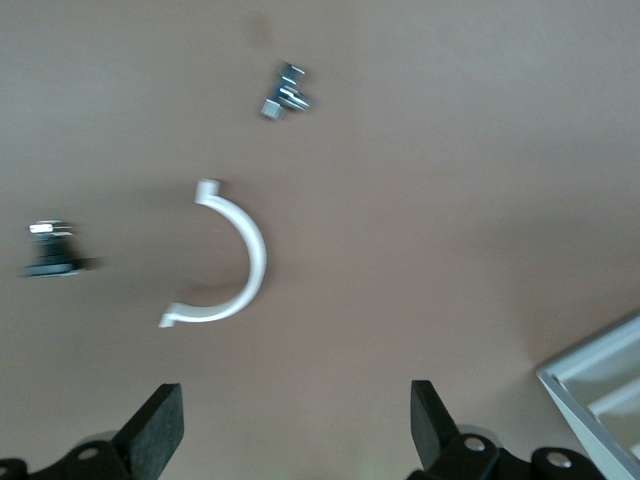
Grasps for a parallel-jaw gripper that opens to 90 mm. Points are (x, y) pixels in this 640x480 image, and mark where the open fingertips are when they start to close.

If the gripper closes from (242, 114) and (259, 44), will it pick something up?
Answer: No

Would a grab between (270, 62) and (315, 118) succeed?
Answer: Yes

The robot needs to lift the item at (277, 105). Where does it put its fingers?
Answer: [[266, 130], [305, 53]]

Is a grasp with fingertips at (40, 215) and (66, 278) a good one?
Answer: Yes

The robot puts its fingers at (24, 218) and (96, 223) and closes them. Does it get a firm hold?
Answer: No

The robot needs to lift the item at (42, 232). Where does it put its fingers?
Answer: [[25, 250], [95, 260]]

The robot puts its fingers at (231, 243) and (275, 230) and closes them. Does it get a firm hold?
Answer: Yes

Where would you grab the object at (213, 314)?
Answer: [[234, 266], [264, 310]]

